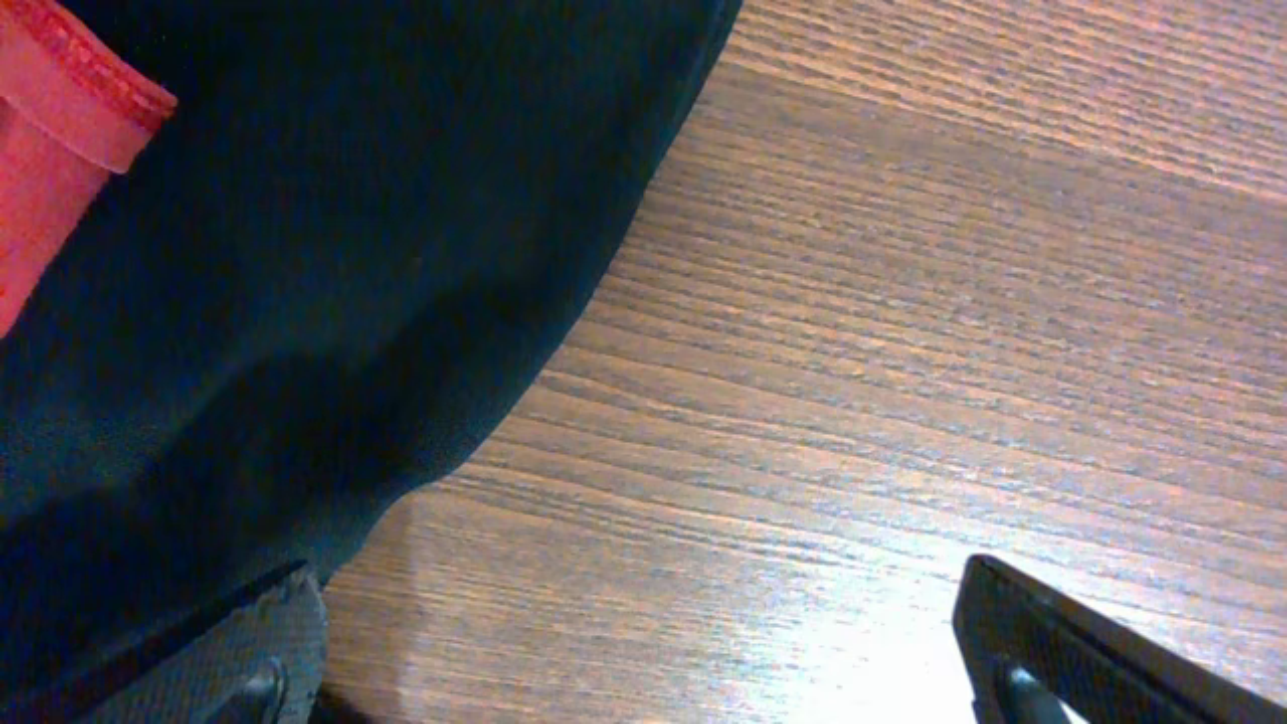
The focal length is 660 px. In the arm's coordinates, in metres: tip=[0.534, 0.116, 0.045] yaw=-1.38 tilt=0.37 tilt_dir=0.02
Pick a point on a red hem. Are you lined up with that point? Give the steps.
Red hem: at (61, 101)
Going straight down, the gripper lands at: (625, 494)
Error right in the picture ≈ -0.089 m
Error up in the picture ≈ 0.072 m
Picture right, in the arm's axes = (cos(yaw), sin(yaw)) = (cos(-1.38), sin(-1.38)) = (0.190, -0.982)
Picture up, in the arm's axes = (-sin(yaw), cos(yaw)) = (0.982, 0.190)
Move = error right × picture right + error up × picture up = -0.089 × (0.190, -0.982) + 0.072 × (0.982, 0.190) = (0.054, 0.101) m
Goal = tip + move = (0.534, 0.116) + (0.054, 0.101) = (0.588, 0.217) m
Length of the move = √(0.054² + 0.101²) = 0.115 m
Lined up (within 0.02 m)? 0.115 ≥ 0.02, so no
